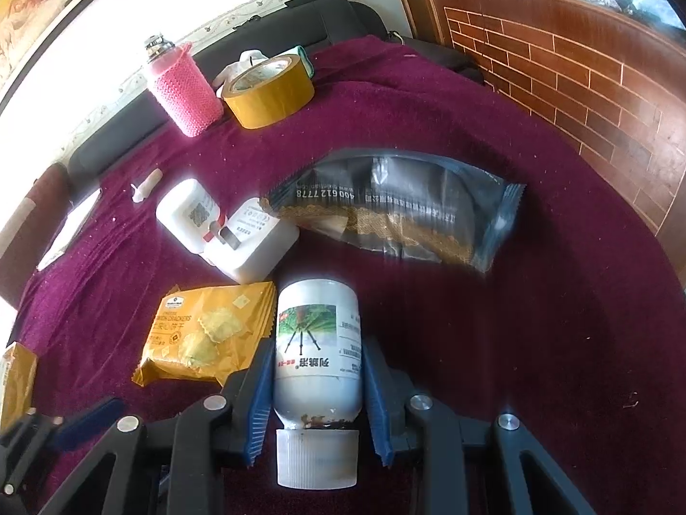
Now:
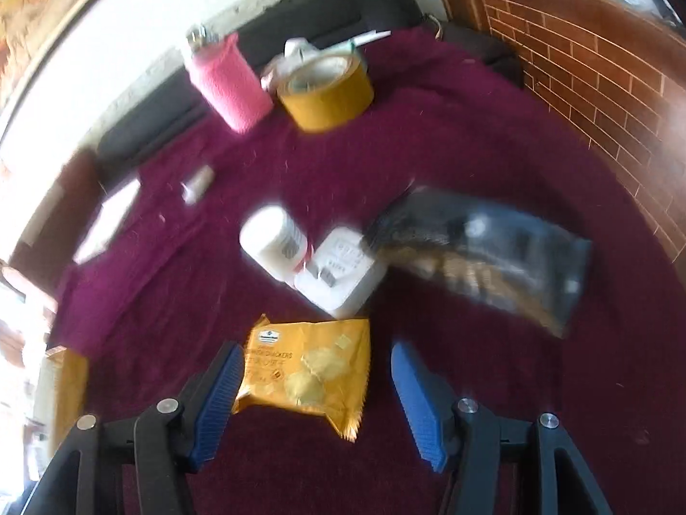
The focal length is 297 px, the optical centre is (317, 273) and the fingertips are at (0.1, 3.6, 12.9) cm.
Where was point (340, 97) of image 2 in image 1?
[277, 92]
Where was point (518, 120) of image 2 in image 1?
[451, 94]
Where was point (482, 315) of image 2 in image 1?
[401, 271]
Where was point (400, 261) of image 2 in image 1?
[309, 222]
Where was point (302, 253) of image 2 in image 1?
[212, 221]
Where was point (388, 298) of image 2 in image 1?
[298, 262]
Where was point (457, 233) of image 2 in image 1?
[363, 184]
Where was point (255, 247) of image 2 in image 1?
[168, 216]
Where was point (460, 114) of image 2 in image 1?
[392, 96]
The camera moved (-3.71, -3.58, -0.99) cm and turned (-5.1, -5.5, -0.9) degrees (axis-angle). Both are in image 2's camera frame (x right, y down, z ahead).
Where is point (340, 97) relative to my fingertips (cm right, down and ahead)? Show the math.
In image 1: (277, 92)
Lens distortion: too large to triangulate
Depth ≈ 26.6 cm
Right of the camera ≈ 2.4 cm
Down from the camera ≈ -18.1 cm
Offset = (right, down, depth) - fingertips = (2.4, -18.1, 26.6) - (0.1, 3.6, 12.9) = (2.3, -21.7, 13.7) cm
Between the fingers? no
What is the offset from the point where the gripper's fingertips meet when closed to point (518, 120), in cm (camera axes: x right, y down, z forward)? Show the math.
In image 1: (451, 94)
Lens distortion: noticeable, but triangulation still works here
With the camera's turn undone = (451, 94) rotated by (5.1, 5.5, 0.9) degrees = (500, 48)
Shift in y = 48 - 120 = -72 px
Pixels from centre = 48 - 273 = -225 px
Depth = (focal length * move down - pixels from centre * move ahead) / shift = (297 * (-3.58) - (-225) * (-0.99)) / (-72) = (-1063.26 - 222.75) / (-72) = -1286.01 / (-72) = 17.9 cm
Right of the camera ≈ 16.7 cm
Down from the camera ≈ -12.7 cm
Offset = (right, down, depth) - fingertips = (16.7, -12.7, 17.9) - (0.1, 3.6, 12.9) = (16.6, -16.3, 5.0) cm
Between the fingers? no
